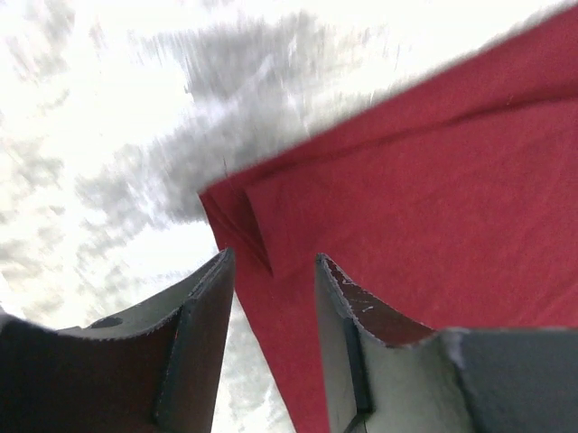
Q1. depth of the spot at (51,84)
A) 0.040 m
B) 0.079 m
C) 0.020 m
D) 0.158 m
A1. D) 0.158 m

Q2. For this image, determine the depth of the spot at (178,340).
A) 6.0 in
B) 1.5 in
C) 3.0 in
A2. C) 3.0 in

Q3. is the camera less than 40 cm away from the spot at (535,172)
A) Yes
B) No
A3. A) Yes

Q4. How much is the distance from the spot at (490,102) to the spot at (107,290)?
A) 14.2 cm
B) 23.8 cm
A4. B) 23.8 cm

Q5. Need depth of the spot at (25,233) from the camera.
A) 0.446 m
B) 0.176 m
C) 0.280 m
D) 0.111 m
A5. B) 0.176 m

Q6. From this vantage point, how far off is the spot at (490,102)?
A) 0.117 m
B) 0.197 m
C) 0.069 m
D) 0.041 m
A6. B) 0.197 m

